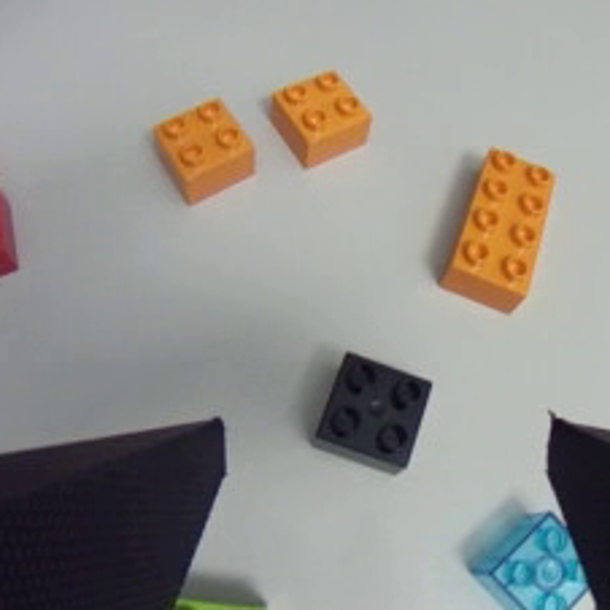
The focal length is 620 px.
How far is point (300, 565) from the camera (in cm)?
18.7
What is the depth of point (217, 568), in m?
0.181
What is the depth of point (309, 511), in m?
0.197
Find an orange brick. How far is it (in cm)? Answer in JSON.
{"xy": [492, 255], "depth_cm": 22.9}
